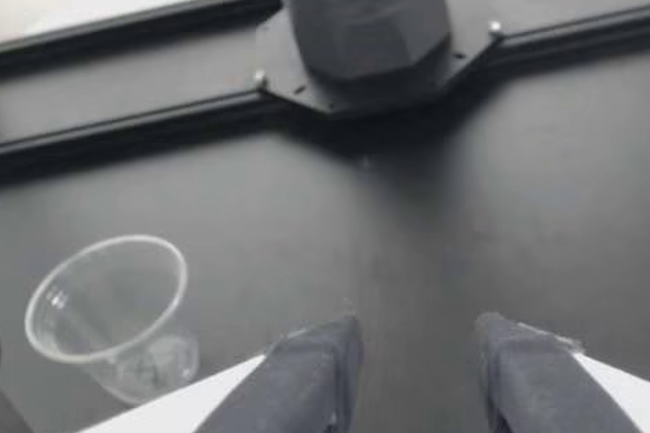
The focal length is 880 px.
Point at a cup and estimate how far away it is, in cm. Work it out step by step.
Location: (100, 317)
Endpoints: (98, 242), (119, 398)
Size in pixels = √((119 - 98)² + (398 - 242)²) = 157 px
Physical size ≈ 9.3 cm
Distance = focal length · physical size / size in pixels = 880 · 9.3 / 157 = 52.1 cm
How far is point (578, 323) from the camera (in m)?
0.505
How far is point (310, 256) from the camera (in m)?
0.573
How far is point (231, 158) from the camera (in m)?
0.652
